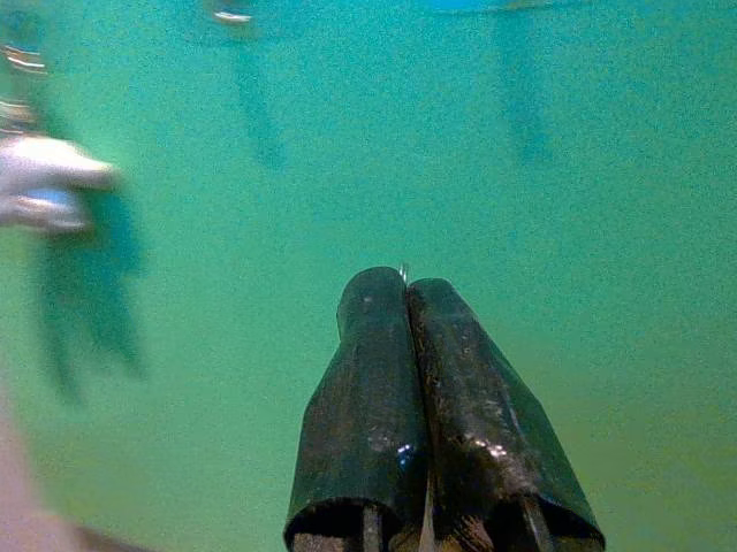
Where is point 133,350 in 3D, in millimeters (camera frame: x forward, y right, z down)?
(223, -113, 38)

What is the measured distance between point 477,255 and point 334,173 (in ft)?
0.191

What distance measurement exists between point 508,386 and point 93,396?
0.249 meters

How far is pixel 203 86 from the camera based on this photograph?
0.171 meters

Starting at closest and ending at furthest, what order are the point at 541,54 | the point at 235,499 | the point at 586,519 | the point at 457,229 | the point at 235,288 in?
1. the point at 586,519
2. the point at 541,54
3. the point at 457,229
4. the point at 235,288
5. the point at 235,499

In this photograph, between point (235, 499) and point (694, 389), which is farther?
point (235, 499)

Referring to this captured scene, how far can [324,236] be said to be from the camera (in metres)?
0.175

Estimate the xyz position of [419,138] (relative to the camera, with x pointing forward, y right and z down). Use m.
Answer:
(0.155, 0.017, -0.044)

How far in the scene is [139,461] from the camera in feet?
0.820

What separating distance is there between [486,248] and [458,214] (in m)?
0.015

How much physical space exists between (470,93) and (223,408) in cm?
17.2

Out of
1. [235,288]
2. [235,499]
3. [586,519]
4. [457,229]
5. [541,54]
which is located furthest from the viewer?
[235,499]

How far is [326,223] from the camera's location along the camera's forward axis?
17.4 cm

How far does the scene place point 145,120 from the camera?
0.182m

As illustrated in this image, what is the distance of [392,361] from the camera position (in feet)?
0.216

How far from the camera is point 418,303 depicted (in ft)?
0.272

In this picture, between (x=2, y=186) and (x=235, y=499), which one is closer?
(x=2, y=186)

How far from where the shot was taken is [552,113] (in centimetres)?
14.1

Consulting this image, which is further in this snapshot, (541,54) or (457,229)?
(457,229)

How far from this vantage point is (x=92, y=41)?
0.585 ft

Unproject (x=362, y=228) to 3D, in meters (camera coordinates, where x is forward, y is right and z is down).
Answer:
(0.170, -0.002, -0.015)

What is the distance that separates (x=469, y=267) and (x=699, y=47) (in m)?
0.089
